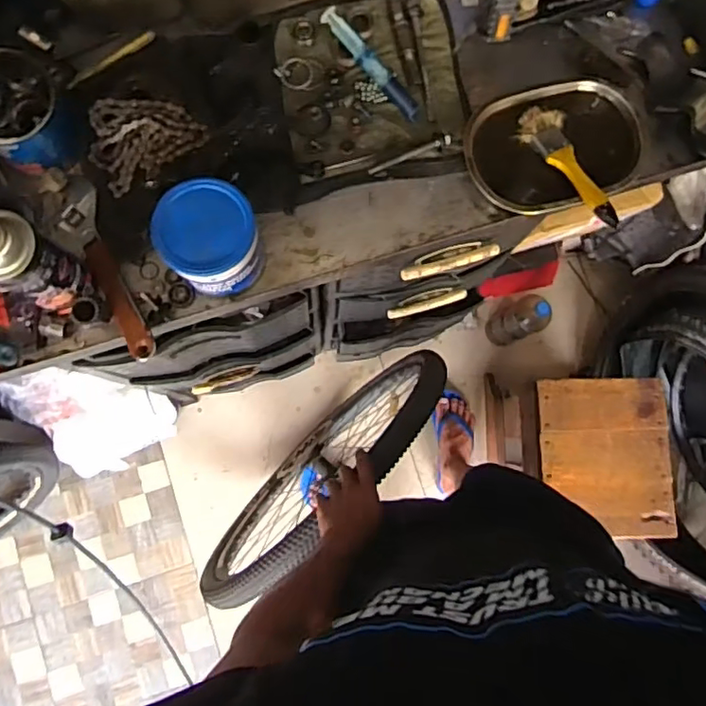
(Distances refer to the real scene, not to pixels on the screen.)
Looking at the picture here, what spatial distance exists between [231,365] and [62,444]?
1.727 ft

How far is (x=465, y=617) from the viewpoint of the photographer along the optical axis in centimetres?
33.4

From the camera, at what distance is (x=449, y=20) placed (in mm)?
745

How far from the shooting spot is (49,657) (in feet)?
4.580

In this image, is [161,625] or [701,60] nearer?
[701,60]

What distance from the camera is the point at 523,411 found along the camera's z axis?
1210 mm

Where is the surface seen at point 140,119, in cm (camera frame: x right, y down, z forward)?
(-23.8, -26.2, 65.6)

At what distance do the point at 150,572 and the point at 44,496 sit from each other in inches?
12.16

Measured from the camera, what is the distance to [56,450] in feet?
4.062

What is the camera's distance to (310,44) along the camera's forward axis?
718 millimetres

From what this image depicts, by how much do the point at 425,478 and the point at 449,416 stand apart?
0.556 feet

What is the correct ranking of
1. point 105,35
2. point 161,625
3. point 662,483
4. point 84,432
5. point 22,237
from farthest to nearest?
point 161,625 > point 84,432 > point 662,483 > point 105,35 > point 22,237

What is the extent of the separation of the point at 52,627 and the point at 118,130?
1.268 m

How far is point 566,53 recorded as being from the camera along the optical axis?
0.736 m

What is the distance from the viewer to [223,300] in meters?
0.671

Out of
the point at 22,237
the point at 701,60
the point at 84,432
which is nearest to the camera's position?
the point at 22,237

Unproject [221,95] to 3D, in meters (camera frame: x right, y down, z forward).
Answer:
(-0.162, -0.319, 0.723)

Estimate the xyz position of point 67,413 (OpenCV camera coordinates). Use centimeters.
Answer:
(-59.3, 12.5, 121.5)

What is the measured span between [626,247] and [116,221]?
1.114m

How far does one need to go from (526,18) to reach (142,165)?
50.5 centimetres

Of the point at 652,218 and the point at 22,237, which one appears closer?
the point at 22,237

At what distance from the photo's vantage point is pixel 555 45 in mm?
739

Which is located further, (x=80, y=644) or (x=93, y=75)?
(x=80, y=644)
